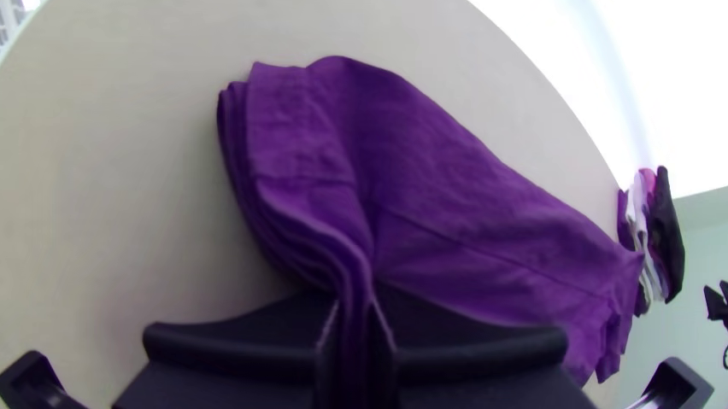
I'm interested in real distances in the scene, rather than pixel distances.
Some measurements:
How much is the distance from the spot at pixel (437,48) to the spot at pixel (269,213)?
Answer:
0.176 metres
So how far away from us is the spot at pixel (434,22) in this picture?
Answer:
0.201 metres
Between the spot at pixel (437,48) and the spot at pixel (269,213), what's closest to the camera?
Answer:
the spot at pixel (269,213)
